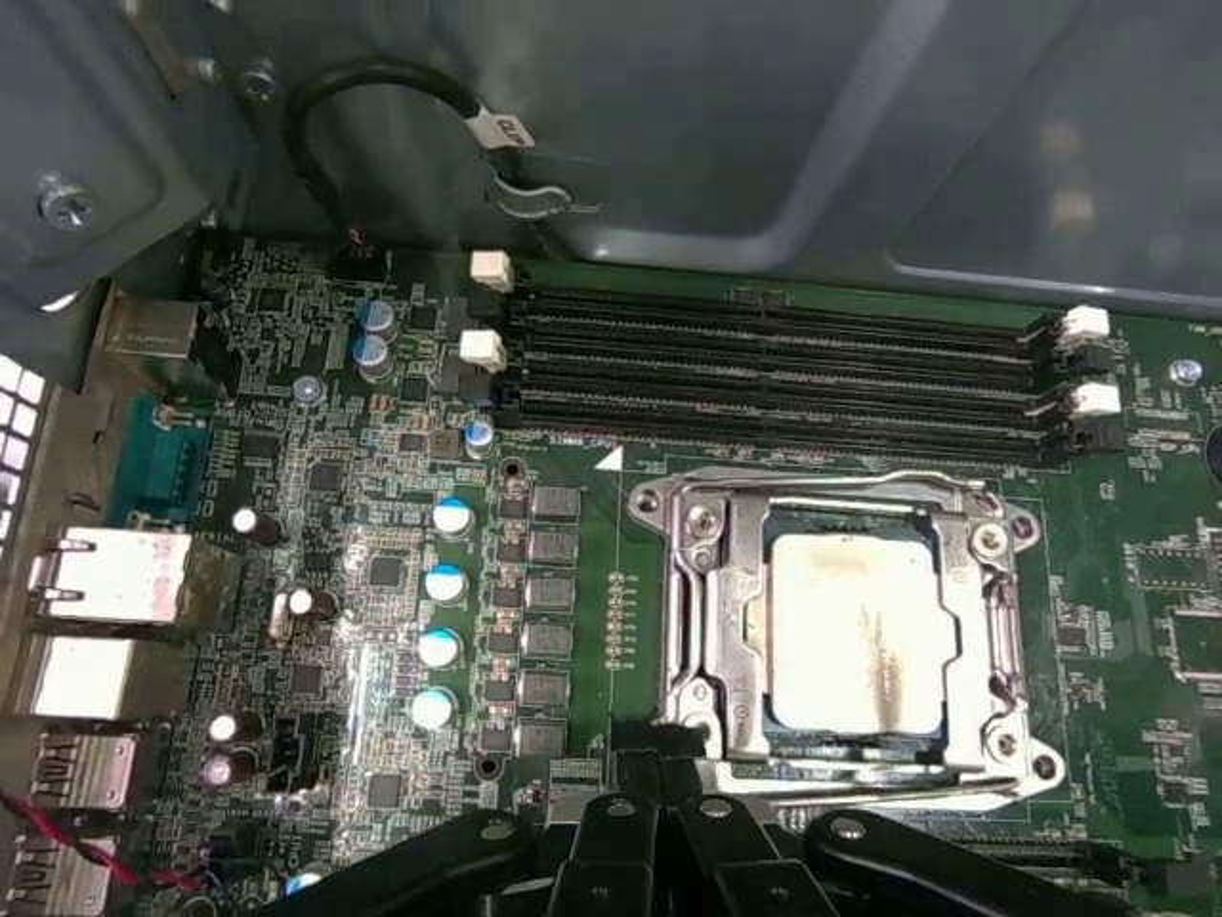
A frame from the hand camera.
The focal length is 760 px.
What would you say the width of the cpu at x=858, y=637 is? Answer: 2 inches
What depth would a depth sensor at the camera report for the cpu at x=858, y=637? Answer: 7 inches
